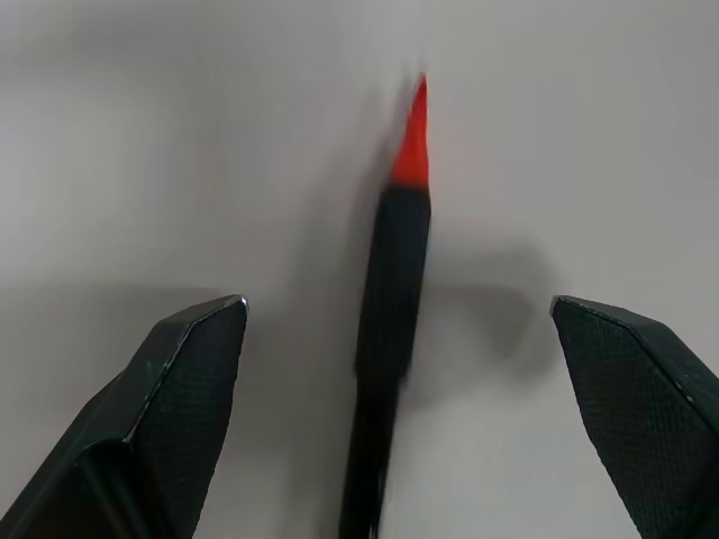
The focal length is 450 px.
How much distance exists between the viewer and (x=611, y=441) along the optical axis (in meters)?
0.08

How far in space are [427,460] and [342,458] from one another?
20mm

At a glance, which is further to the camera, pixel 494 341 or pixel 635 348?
pixel 494 341

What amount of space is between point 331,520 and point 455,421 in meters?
0.04

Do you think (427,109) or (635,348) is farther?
(427,109)

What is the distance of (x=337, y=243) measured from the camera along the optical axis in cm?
10.3

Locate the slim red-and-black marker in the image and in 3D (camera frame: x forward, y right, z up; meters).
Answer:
(392, 280), at (0.100, 0.007, -0.002)

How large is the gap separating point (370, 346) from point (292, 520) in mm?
44

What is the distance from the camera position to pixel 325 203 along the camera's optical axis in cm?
10.3

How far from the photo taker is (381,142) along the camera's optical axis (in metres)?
0.10

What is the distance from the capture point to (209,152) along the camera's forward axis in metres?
0.10

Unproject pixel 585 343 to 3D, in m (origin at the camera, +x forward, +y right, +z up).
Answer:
(0.085, 0.043, -0.014)

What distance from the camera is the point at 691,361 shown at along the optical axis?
0.222 ft

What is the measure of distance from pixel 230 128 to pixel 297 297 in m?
0.04

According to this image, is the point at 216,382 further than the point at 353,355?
No

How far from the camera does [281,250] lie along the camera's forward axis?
10.2 cm

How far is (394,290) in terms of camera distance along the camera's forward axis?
10.0cm

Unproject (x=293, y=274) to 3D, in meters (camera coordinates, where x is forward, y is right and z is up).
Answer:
(0.102, -0.015, -0.001)
